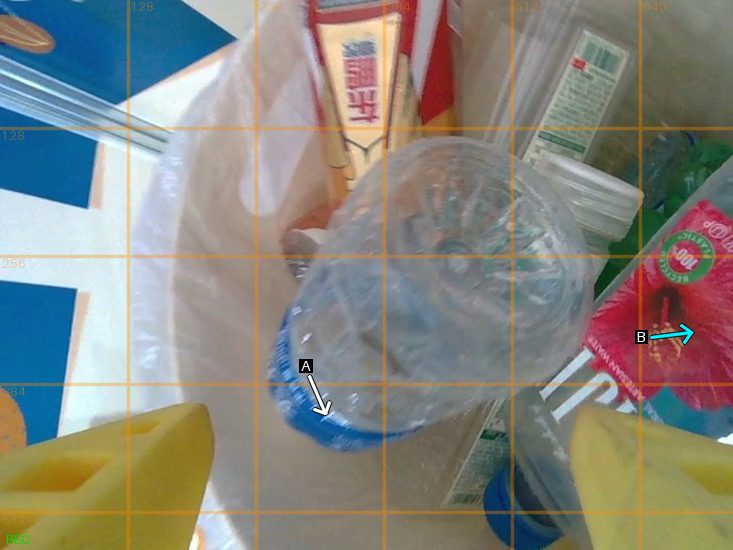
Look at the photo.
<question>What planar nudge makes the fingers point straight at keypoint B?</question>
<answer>right 0.070 metres, then up 0.008 metres</answer>
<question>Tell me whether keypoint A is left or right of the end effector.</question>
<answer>left</answer>
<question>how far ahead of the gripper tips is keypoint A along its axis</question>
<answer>about 0.038 metres</answer>
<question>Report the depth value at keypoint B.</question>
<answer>about 0.110 metres</answer>
